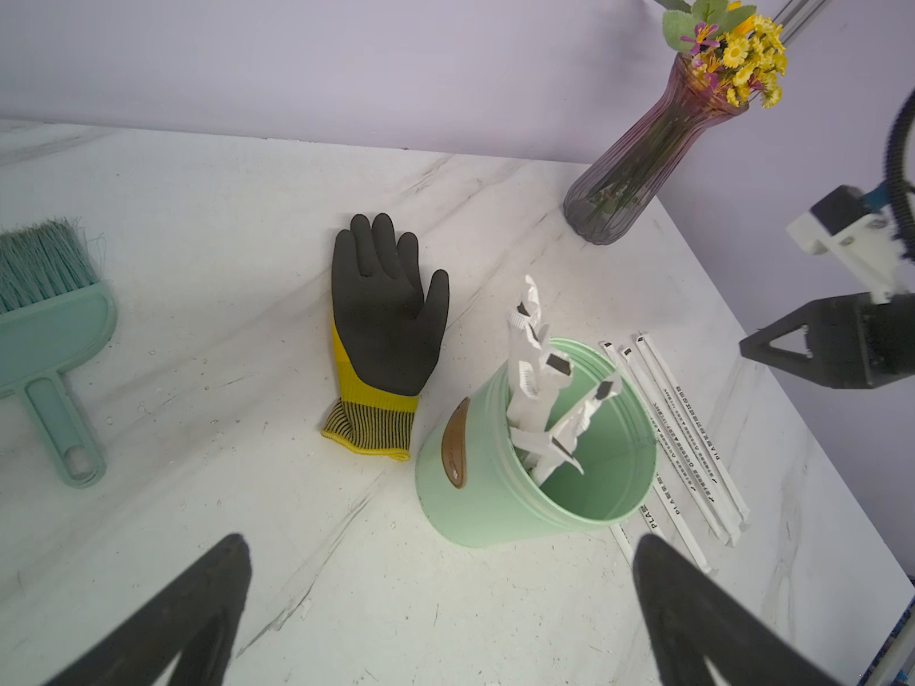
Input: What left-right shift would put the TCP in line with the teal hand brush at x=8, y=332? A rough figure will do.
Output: left 12 inches
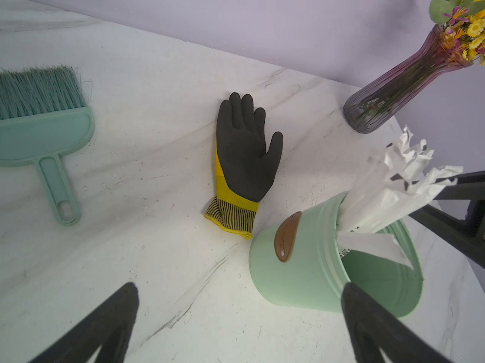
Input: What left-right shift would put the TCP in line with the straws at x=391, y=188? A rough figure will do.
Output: right 3 inches
